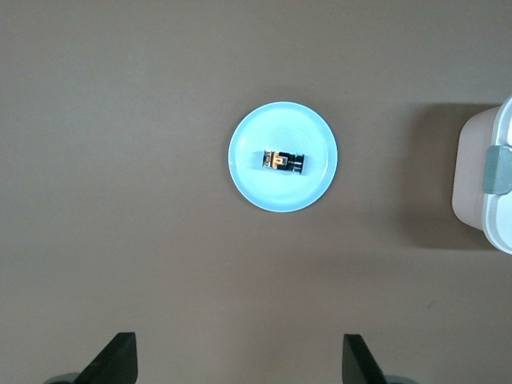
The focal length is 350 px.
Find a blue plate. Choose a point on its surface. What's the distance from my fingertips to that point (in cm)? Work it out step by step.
Where the fingertips would meet: pixel (240, 353), depth ≈ 16.4 cm
Blue plate: pixel (283, 126), depth ≈ 59.9 cm
Forward = object depth − fingertip depth = 59.9 − 16.4 = 43.5 cm
Right of the fingertips ≈ 4.8 cm
Down from the fingertips ≈ -22.3 cm
Total distance = √(forward² + right² + down²) = √(43.5² + 4.8² + (-22.3)²) = 49.1 cm
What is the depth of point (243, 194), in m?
0.61
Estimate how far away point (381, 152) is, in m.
0.62
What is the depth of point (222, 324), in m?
0.67
